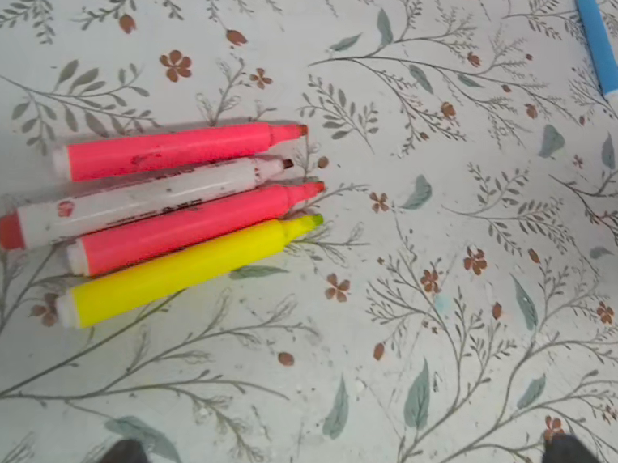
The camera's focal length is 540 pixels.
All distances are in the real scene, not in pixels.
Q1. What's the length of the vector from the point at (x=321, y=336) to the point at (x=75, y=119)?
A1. 14.9 cm

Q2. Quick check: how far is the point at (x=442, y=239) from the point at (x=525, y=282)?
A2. 6.2 cm

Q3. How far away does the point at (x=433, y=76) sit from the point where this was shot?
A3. 35.1 cm

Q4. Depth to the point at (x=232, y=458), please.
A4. 24.5 cm

